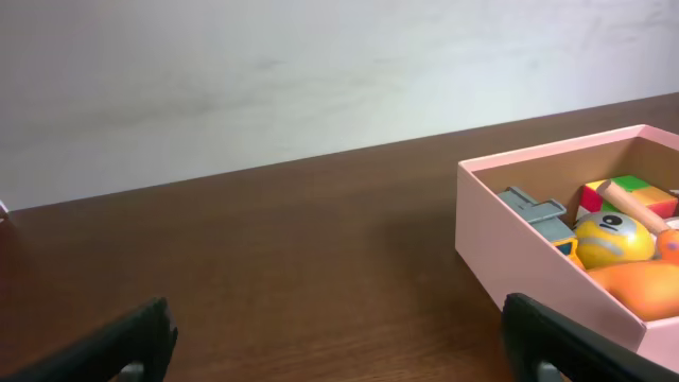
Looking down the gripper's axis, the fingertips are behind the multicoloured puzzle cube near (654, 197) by 203 millimetres.
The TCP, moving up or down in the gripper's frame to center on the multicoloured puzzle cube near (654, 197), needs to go 68 millimetres down.
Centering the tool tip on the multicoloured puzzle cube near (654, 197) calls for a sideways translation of 282 millimetres right.
